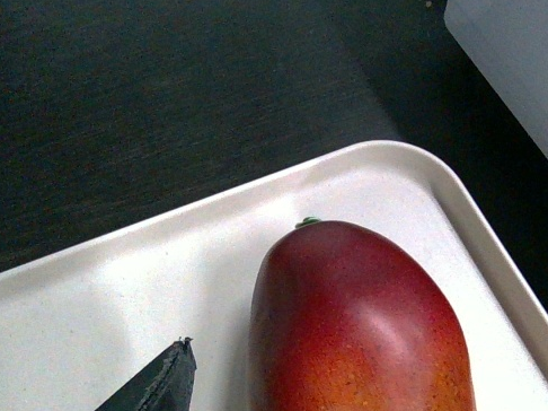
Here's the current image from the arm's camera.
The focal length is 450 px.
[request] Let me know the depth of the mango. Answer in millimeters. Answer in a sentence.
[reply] It's about 105 millimetres away.
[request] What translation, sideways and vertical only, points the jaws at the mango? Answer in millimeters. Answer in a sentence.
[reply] Correction is 3 millimetres left and 9 millimetres down.
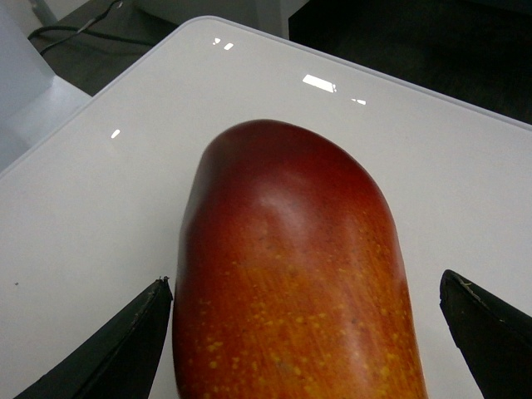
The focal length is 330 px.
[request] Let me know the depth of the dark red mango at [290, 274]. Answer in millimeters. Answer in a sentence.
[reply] It's about 68 millimetres away.
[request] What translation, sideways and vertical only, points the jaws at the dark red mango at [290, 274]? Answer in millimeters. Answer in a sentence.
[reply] Correction is 6 millimetres left and 24 millimetres up.
